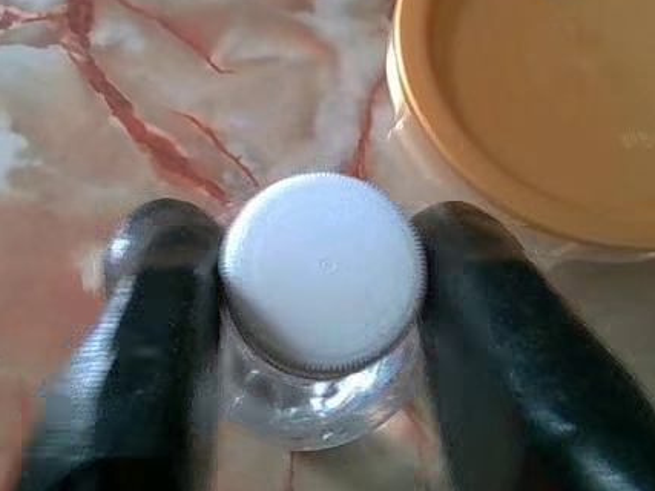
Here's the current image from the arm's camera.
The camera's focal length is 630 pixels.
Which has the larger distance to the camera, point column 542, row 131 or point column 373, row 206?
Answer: point column 542, row 131
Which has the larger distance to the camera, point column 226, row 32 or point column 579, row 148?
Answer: point column 226, row 32
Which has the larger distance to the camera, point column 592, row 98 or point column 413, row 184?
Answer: point column 413, row 184
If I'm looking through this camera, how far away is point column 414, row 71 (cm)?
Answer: 18.8 centimetres
